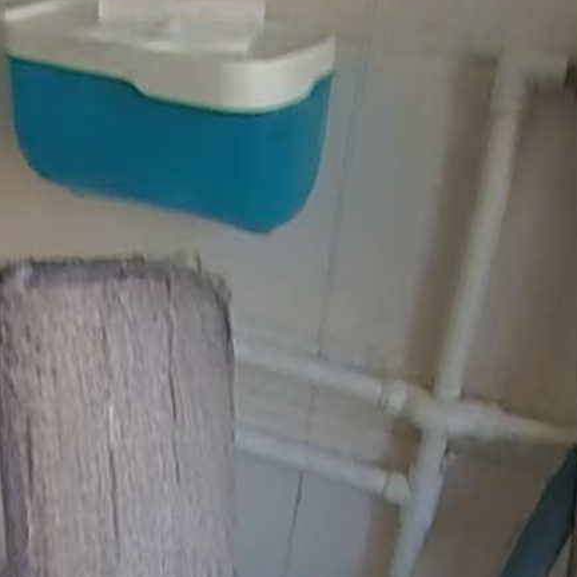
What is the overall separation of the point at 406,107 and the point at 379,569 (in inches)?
16.22

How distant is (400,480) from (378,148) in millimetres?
268

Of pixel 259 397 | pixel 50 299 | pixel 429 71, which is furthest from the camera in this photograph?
pixel 259 397

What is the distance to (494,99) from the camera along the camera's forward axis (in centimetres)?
64.9

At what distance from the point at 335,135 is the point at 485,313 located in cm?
18.5

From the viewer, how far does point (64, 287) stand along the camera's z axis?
32.0 cm

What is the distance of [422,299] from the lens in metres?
0.746

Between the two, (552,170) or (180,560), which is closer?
(180,560)

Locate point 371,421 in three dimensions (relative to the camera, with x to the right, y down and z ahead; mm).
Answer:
(69, 111, 782)

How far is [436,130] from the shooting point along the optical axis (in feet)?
2.340

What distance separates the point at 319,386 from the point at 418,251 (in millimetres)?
138

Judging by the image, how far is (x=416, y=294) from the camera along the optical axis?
0.750 metres

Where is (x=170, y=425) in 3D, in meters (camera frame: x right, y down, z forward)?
(-0.046, 0.053, 0.364)

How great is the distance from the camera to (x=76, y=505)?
321 millimetres

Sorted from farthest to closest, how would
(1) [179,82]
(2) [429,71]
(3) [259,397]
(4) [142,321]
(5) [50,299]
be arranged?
(3) [259,397]
(2) [429,71]
(1) [179,82]
(4) [142,321]
(5) [50,299]

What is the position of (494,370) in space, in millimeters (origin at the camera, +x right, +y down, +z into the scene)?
(157, 63, 729)

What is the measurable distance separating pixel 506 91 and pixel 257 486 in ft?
1.303

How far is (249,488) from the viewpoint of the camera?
835 millimetres

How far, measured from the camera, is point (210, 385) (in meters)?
0.386

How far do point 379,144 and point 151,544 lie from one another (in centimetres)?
46.6

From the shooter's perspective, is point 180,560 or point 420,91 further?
point 420,91

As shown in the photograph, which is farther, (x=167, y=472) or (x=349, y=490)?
(x=349, y=490)

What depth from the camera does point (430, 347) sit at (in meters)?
0.749
